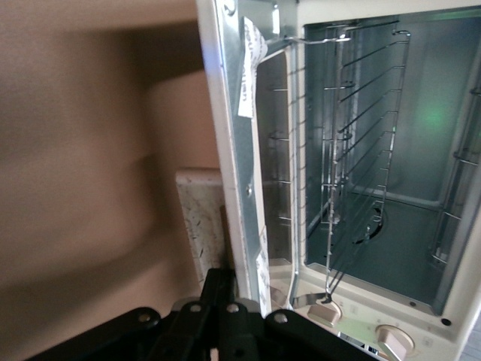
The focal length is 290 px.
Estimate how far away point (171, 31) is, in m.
0.181
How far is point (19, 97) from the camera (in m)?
0.124
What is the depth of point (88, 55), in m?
0.144
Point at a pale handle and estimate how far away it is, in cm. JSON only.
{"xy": [199, 217], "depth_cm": 14.5}
